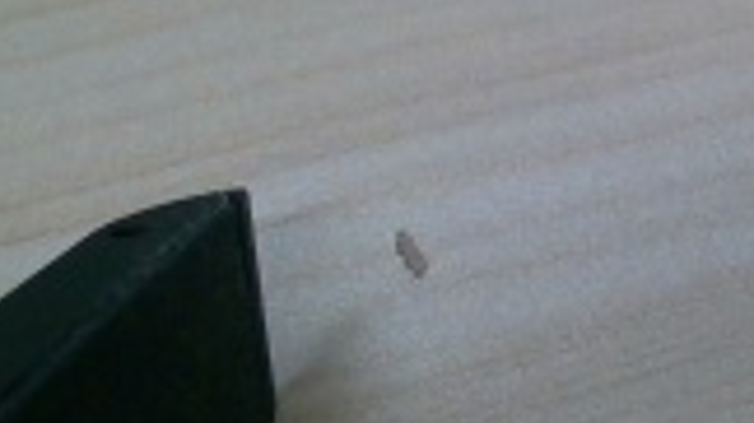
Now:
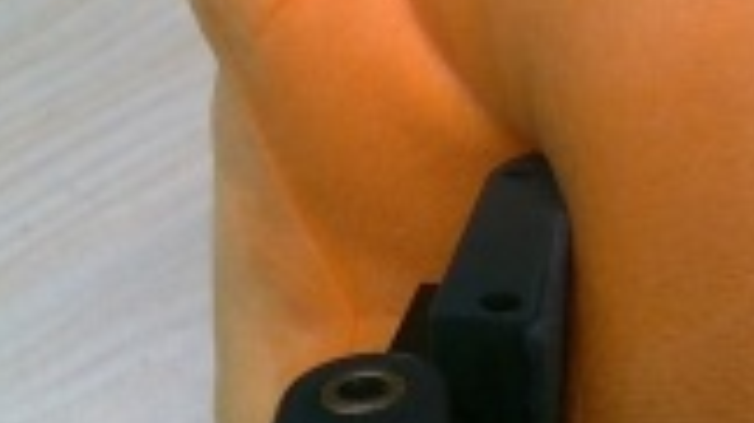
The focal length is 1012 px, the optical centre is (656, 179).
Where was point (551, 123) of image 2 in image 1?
out of view
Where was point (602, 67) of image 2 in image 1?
out of view
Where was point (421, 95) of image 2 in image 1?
out of view
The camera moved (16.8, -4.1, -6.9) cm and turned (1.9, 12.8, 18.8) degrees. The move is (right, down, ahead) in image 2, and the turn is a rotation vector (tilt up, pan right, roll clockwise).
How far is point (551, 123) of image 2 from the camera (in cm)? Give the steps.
In image 1: out of view, so can't triangulate
Estimated depth: about 9.2 cm
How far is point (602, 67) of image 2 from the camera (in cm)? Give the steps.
In image 1: out of view, so can't triangulate
Estimated depth: about 8.8 cm
